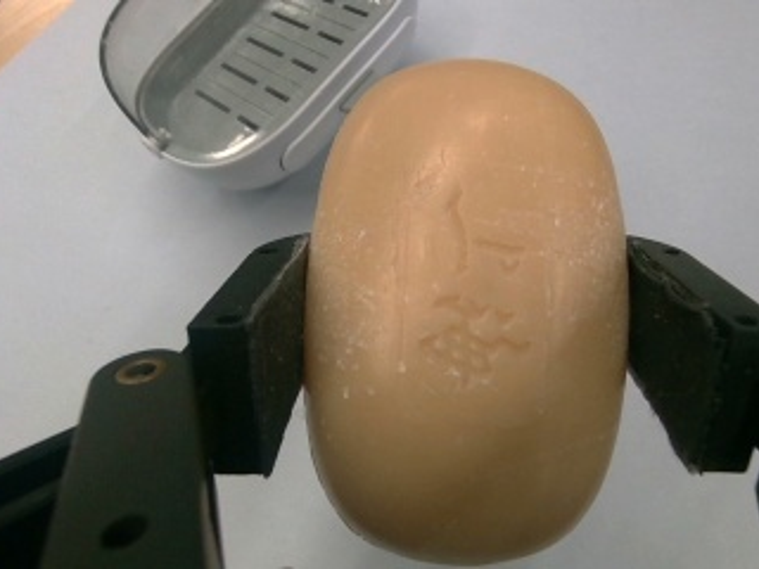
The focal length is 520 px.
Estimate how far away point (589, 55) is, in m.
0.244
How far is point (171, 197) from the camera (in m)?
0.237
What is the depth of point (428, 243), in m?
0.078
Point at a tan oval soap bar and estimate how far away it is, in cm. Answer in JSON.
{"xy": [468, 273], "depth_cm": 7.7}
